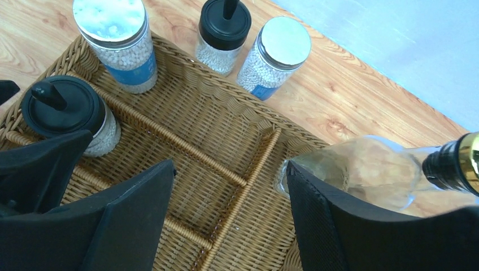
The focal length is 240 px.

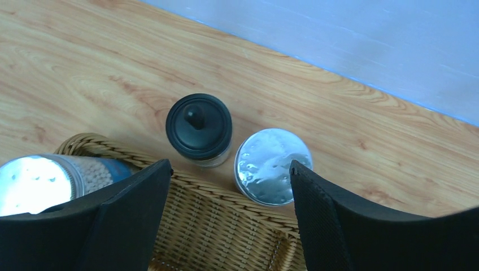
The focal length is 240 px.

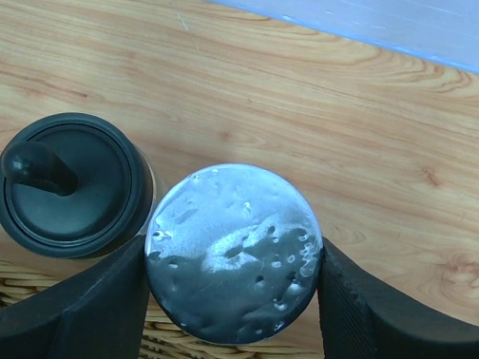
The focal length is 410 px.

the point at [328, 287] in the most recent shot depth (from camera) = 5 in
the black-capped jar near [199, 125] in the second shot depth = 8 in
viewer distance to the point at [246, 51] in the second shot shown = 14 in
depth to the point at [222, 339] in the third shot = 5 in
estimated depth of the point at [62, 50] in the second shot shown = 14 in
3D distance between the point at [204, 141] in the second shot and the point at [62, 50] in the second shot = 12 in
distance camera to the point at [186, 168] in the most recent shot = 11 in
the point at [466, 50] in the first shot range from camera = 14 in
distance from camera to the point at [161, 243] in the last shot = 5 in
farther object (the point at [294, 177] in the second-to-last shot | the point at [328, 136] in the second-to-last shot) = the point at [328, 136] in the second-to-last shot
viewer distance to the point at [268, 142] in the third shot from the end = 13 in
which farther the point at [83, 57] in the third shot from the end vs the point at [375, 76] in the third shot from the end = the point at [375, 76] in the third shot from the end
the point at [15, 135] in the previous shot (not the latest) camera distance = 13 in
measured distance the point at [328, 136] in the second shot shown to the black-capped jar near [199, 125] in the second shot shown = 8 in
